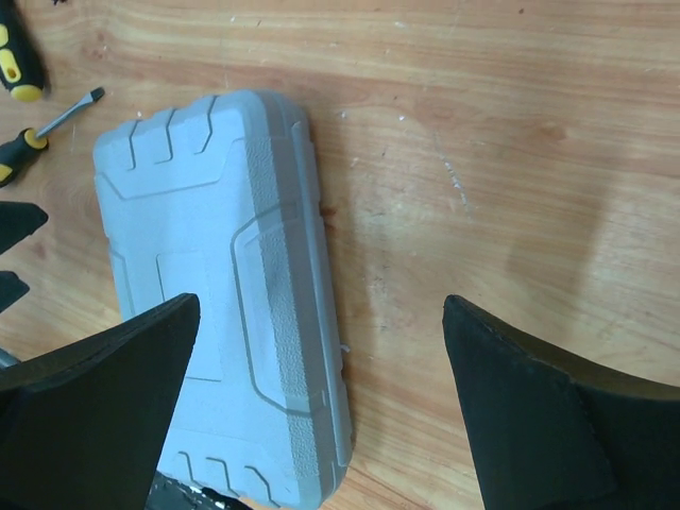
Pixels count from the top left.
Input: How much left-right adjustment before the fingers are lined up with the grey tool case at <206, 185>? Tell me briefly.
Output: Roughly 2.0 inches left.
Input: Give me the fingertip distance to the screwdriver at <19, 153>. Tell me briefly.
Output: That's about 11.3 inches.
Input: Is the grey tool case still farther away than 1.7 inches along the line the tool tip is pointing? Reply YES or NO.
Output: YES
